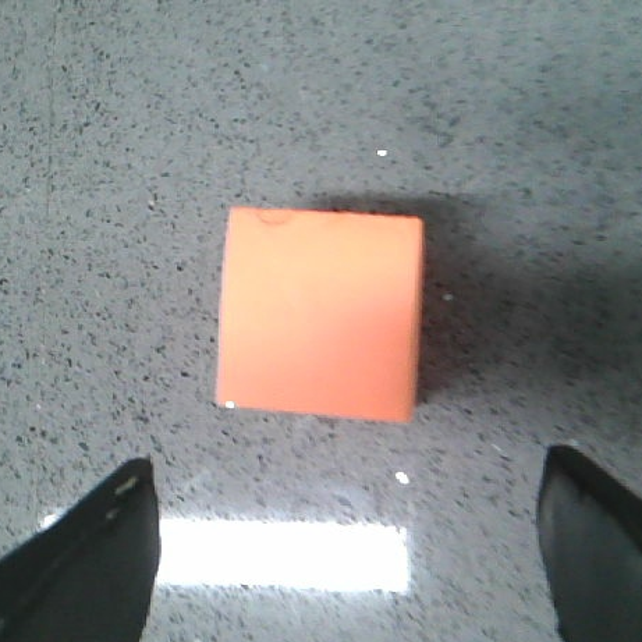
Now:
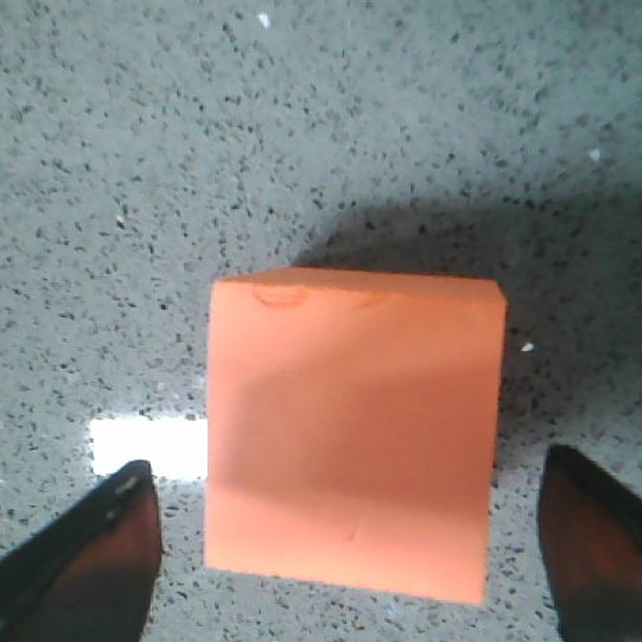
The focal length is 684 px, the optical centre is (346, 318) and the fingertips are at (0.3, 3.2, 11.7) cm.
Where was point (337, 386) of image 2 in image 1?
[311, 275]
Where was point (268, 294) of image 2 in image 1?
[266, 216]
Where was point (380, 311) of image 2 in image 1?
[340, 226]
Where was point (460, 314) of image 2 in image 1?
[392, 228]
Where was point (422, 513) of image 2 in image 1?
[368, 360]
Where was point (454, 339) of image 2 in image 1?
[389, 244]
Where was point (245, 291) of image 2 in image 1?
[252, 214]
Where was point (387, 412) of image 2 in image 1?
[344, 293]
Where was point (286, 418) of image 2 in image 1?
[276, 297]
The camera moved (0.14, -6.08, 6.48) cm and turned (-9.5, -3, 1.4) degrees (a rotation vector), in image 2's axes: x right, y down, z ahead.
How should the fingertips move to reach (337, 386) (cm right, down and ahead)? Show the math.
Same point in image 1: (311, 275)
Lens distortion: small
Corrected for the turn = (311, 275) rotated by (9.5, 3, -1.4) degrees = (344, 159)
Shift in y = 159 - 386 = -227 px
Pixels from centre = 159 - 318 = -159 px
Depth = (focal length · move down - pixels from centre · move ahead) / shift = (684 · (-6.08) - (-159) · 6.48) / (-227) = (-4158.72 - (-1030.32)) / (-227) = -3128.4 / (-227) = 13.8 cm
Right of the camera = (x - centre x) · depth / focal length = (337 - 346) · 13.8 / 684 = -0.2 cm
Down from the camera = (y - centre y) · depth / focal length = (386 - 318) · 13.8 / 684 = 1.4 cm
Offset = (right, down, depth) - fingertips = (-0.2, 1.4, 13.8) - (0.3, 3.2, 11.7) = (-0.5, -1.8, 2.1) cm
Between the fingers? no
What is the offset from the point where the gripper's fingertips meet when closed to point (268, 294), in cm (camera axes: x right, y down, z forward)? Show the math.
Same point in image 1: (266, 216)
Lens distortion: small
Corrected for the turn = (266, 216) rotated by (9.5, 3, -1.4) degrees = (296, 98)
Shift in y = 98 - 294 = -196 px
Pixels from centre = 98 - 318 = -220 px
Depth = (focal length · move down - pixels from centre · move ahead) / shift = (684 · (-6.08) - (-220) · 6.48) / (-196) = (-4158.72 - (-1425.6)) / (-196) = -2733.12 / (-196) = 13.9 cm
Right of the camera = (x - centre x) · depth / focal length = (268 - 346) · 13.9 / 684 = -1.6 cm
Down from the camera = (y - centre y) · depth / focal length = (294 - 318) · 13.9 / 684 = -0.5 cm
Offset = (right, down, depth) - fingertips = (-1.6, -0.5, 13.9) - (0.3, 3.2, 11.7) = (-1.9, -3.7, 2.2) cm
Between the fingers? no
